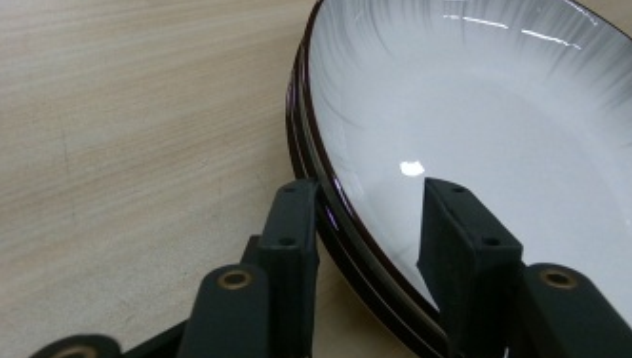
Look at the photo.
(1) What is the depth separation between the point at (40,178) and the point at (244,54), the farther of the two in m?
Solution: 0.050 meters, approximately.
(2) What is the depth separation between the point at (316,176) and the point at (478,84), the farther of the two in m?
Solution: 0.085 meters, approximately.
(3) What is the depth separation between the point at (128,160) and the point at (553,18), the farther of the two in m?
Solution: 0.046 meters, approximately.
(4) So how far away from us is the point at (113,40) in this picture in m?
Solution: About 0.171 meters from the camera.
